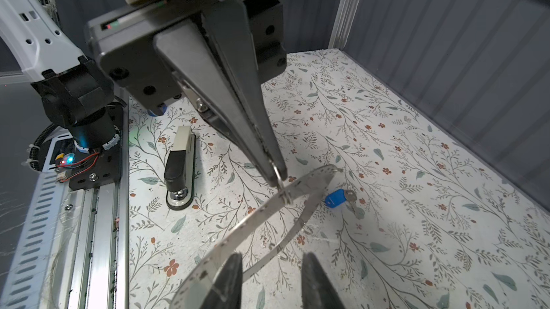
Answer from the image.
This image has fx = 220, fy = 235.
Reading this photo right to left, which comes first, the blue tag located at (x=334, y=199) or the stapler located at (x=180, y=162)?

the blue tag

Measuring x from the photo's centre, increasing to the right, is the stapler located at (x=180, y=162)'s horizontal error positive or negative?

negative

